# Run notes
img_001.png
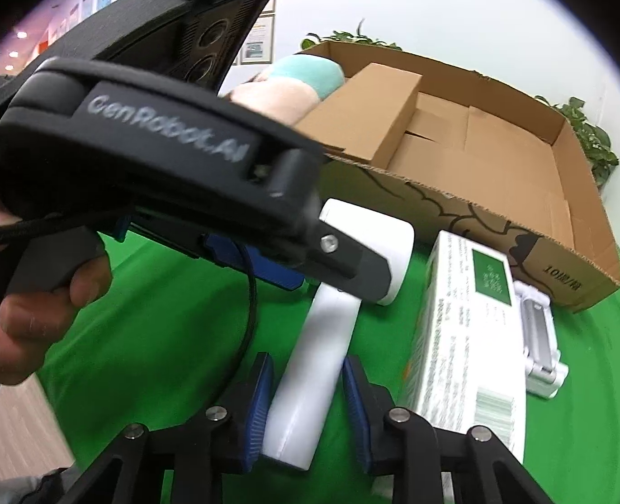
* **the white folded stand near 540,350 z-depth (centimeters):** 13.3
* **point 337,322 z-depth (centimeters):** 13.2
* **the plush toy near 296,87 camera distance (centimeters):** 24.6
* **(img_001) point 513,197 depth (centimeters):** 26.6
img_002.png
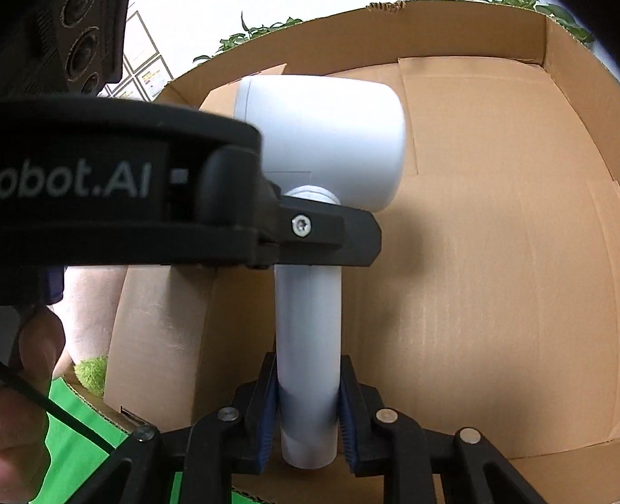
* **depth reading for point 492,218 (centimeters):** 14.5
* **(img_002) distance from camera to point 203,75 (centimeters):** 28.2
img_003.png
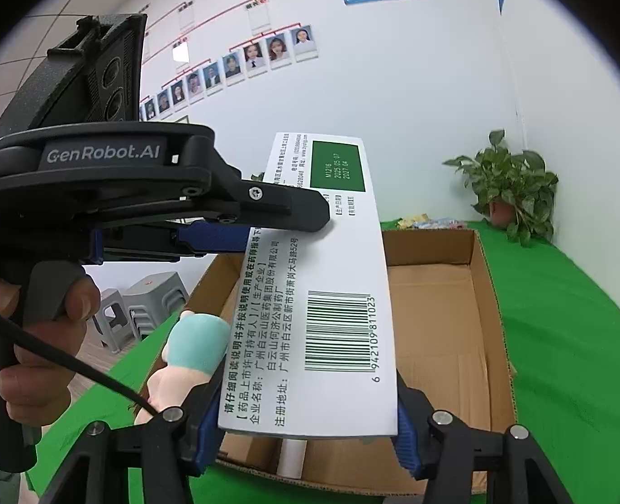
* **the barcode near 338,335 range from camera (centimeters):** 10.0
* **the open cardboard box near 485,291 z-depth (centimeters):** 30.7
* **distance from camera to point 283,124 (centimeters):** 117.7
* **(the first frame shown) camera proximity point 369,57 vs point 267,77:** point 267,77
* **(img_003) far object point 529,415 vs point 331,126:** point 331,126
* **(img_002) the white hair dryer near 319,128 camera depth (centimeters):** 9.0
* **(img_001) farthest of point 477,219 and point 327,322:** point 477,219
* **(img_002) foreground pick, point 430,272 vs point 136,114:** point 136,114
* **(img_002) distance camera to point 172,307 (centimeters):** 12.1
